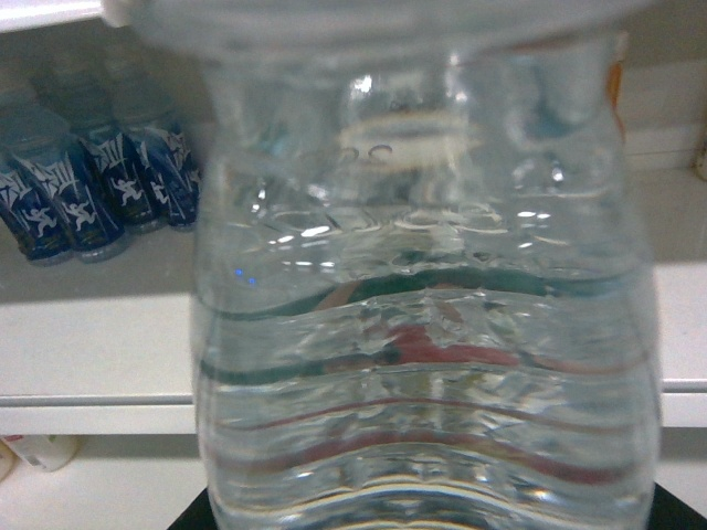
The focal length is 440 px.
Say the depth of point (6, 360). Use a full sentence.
In camera coordinates, point (6, 360) has a depth of 42.3 centimeters.
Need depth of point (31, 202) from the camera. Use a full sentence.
Looking through the camera, point (31, 202) is about 52.4 centimeters away.
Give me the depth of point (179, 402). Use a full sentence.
Relative to the camera, point (179, 402) sits at a depth of 35.4 centimeters.
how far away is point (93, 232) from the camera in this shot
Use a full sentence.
Looking through the camera, point (93, 232) is about 53.3 centimeters away.
